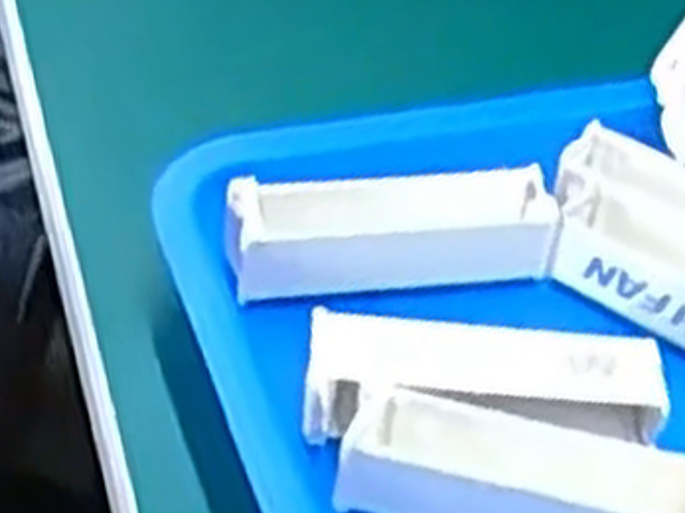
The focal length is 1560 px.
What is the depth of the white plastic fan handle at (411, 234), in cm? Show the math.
Edges: (225, 238), (559, 226)
Physical size ≈ 10.5 cm
Size in pixels = √((559 − 225)² + (238 − 226)²) = 334 px
Depth = focal length × physical size ÷ size in pixels = 1560 × 10.5 ÷ 334 = 49.0 cm
